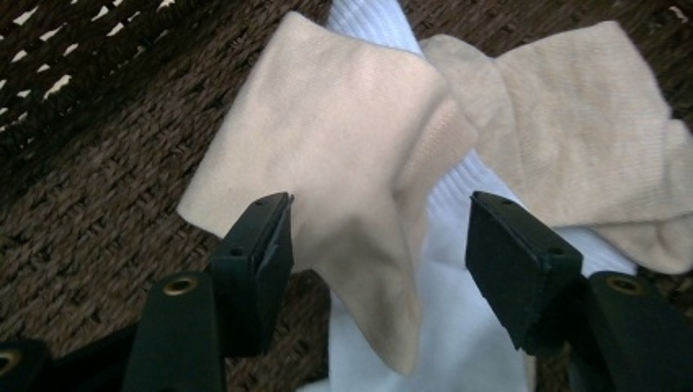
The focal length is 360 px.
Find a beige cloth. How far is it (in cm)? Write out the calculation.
Position in the image: (345, 133)
Edges: (306, 266), (421, 59)
Apparent size = sqrt((421 - 306)**2 + (266 - 59)**2) = 237 px
Actual size ~ 7.1 cm
Depth = focal length * actual size / apparent size = 360 * 7.1 / 237 = 10.8 cm
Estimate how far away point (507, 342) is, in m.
0.144
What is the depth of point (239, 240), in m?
0.072
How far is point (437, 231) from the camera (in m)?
0.144
